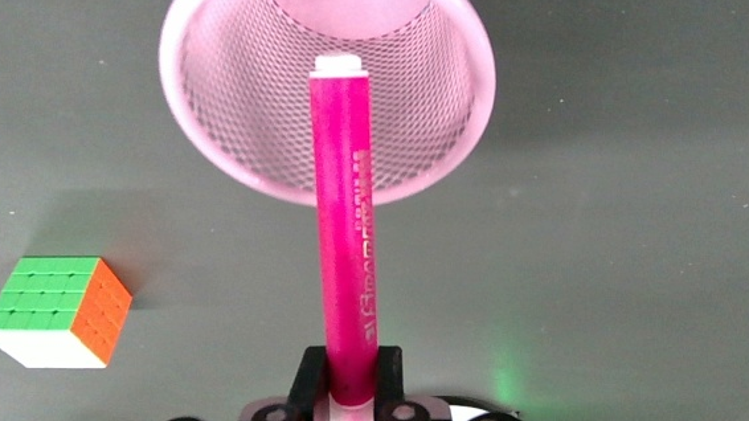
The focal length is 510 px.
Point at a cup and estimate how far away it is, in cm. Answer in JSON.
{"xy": [265, 66], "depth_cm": 19.1}
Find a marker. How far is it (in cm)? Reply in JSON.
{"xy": [350, 265], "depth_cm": 13.6}
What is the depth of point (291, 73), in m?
0.200
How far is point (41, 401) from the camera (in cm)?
59.9
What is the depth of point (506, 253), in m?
0.359
